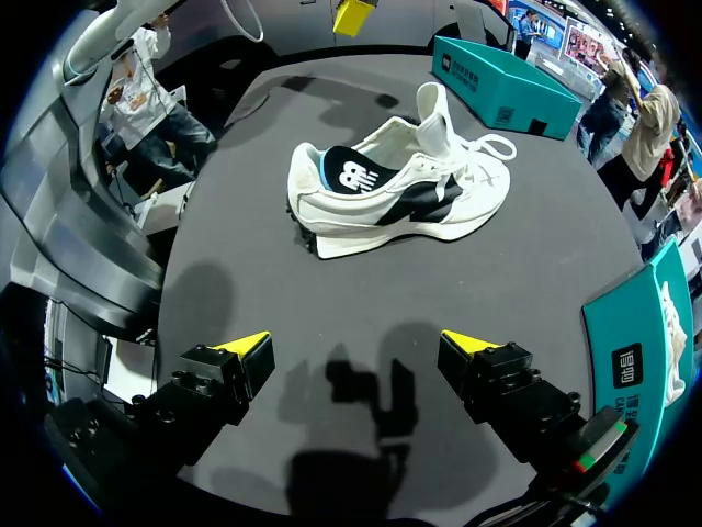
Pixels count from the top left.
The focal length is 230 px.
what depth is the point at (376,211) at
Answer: 214 millimeters
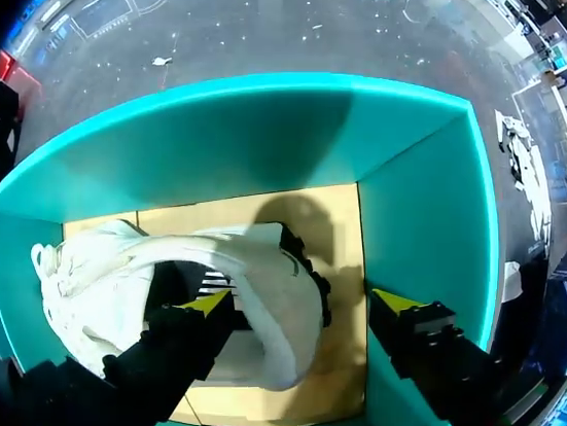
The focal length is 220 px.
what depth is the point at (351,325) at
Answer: 181 millimeters
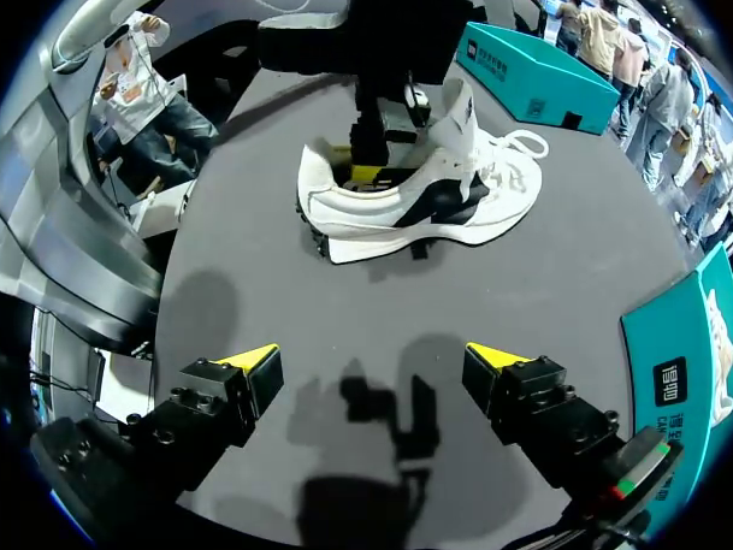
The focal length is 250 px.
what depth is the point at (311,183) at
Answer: 195 millimeters
